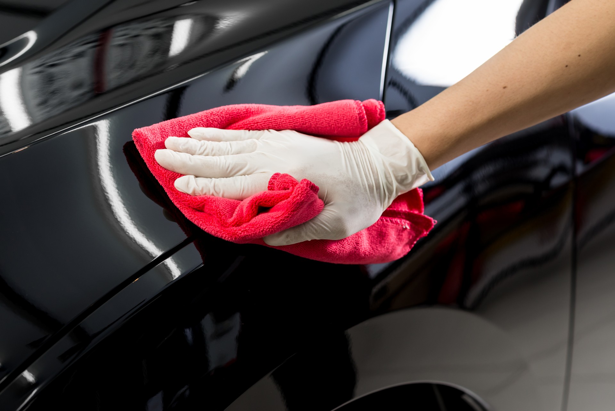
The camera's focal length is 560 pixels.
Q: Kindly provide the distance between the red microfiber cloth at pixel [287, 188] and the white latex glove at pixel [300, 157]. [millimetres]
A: The red microfiber cloth at pixel [287, 188] and the white latex glove at pixel [300, 157] sit about 49 mm from each other.
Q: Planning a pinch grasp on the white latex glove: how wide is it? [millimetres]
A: Side to side, the width of the white latex glove is about 86 mm.
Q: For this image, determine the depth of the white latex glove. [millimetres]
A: Looking through the camera, the white latex glove is about 440 mm away.
